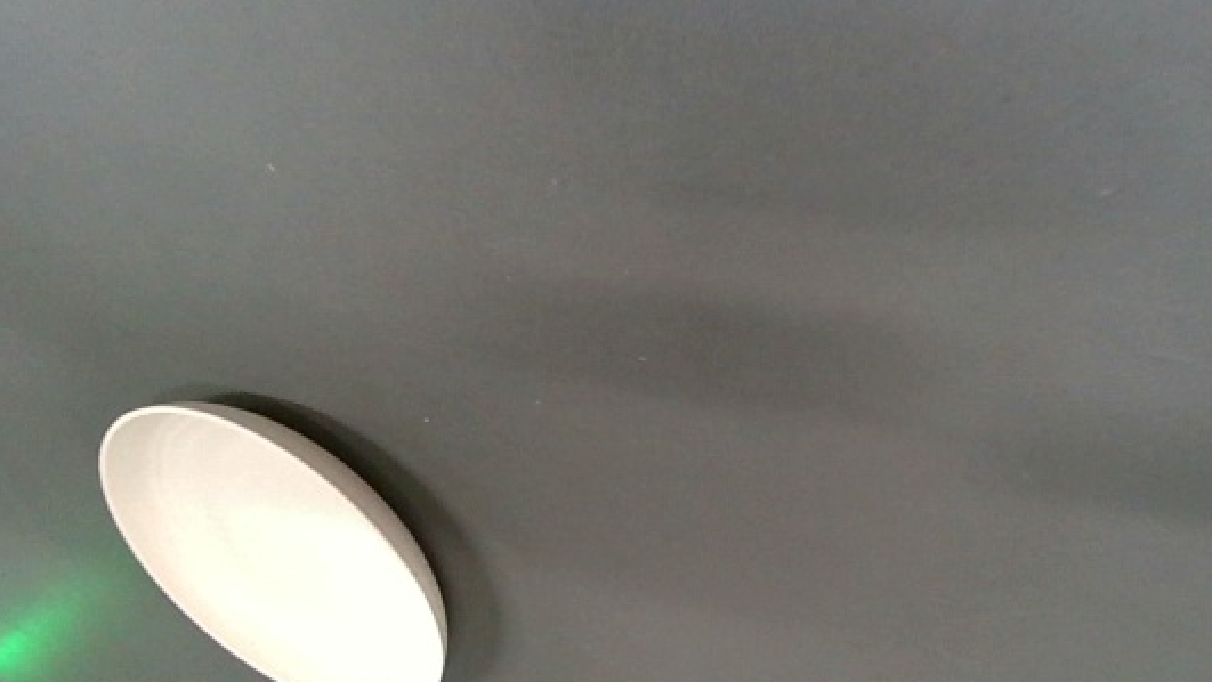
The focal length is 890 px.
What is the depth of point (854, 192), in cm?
24.5
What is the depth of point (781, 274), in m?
0.267
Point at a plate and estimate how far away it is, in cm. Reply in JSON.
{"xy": [272, 575], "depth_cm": 46.4}
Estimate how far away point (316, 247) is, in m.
0.327
